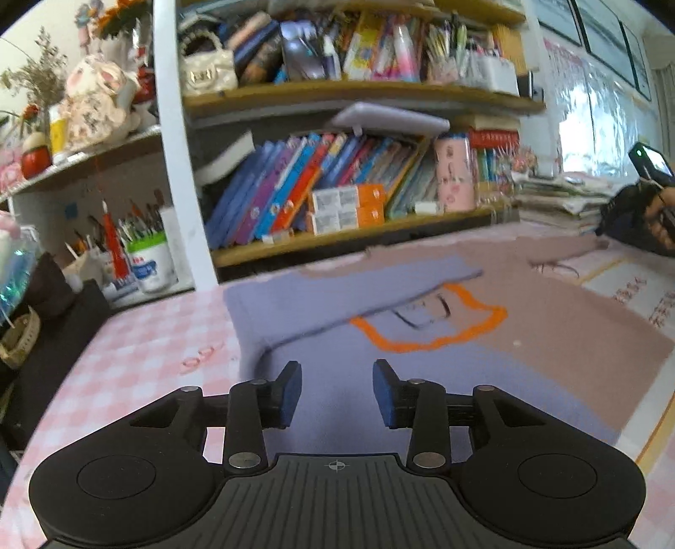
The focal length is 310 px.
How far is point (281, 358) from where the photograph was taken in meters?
0.273

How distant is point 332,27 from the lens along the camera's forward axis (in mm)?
507

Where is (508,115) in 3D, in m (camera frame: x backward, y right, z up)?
(-0.719, 0.498, 0.515)

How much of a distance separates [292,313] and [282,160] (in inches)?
14.53

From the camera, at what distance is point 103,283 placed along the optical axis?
1.810ft

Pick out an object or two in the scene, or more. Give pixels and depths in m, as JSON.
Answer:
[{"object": "white upright post", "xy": [177, 139], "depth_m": 0.418}, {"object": "cream quilted handbag", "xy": [207, 72], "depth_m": 0.409}, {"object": "lilac-and-mauve knitted sweater", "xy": [422, 338], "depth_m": 0.272}, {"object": "pink-and-white checked tablecloth", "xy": [139, 346], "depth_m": 0.340}, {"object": "orange-outlined motif", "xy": [443, 325], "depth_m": 0.285}, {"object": "wooden bookshelf", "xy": [359, 237], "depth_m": 0.598}]

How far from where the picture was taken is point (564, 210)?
21.39 inches

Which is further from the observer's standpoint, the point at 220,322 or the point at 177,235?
the point at 177,235

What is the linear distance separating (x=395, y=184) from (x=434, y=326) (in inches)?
17.66

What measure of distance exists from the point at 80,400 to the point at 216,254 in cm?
36.9

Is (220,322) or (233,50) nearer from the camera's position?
(220,322)

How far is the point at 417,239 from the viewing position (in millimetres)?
686

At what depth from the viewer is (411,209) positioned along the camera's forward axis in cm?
67.9

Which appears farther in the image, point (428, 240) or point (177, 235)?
point (428, 240)

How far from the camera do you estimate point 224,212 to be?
22.37 inches

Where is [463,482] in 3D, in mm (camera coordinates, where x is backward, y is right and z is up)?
(-51, 25, -38)

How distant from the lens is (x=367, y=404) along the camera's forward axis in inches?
8.11

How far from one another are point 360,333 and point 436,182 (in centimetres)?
51.2
